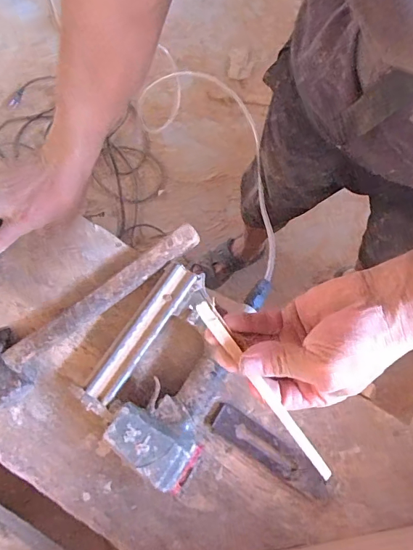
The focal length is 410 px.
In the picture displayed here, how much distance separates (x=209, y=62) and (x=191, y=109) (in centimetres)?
29.1

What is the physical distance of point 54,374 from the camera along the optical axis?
52.2 cm

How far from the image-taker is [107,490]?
50.7 cm

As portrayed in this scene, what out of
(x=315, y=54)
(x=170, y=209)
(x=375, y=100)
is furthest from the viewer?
(x=170, y=209)

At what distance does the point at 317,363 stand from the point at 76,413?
0.352 metres

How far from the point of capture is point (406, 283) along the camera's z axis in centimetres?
29.5

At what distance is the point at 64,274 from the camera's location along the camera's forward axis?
0.547m

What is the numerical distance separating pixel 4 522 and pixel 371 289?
1.645ft

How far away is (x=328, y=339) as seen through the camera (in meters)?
0.291

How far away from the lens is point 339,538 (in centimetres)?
52.3

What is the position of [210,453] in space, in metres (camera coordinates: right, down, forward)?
(0.004, 0.221, 0.522)

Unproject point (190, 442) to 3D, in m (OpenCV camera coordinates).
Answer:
(-0.019, 0.190, 0.475)

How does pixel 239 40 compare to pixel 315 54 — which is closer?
pixel 315 54

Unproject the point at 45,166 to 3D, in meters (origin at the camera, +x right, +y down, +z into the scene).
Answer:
(-0.189, -0.127, 0.469)

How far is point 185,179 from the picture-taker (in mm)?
1331

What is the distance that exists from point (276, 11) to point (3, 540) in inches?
71.54

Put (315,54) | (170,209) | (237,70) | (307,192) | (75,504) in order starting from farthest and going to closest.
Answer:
(237,70) → (170,209) → (307,192) → (75,504) → (315,54)

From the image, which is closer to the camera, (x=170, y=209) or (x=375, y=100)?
(x=375, y=100)

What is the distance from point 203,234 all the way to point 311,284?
392 millimetres

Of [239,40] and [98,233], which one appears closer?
[98,233]

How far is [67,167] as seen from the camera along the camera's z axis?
0.461m

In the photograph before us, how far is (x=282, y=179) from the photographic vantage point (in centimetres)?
65.7

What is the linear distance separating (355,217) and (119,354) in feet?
3.502
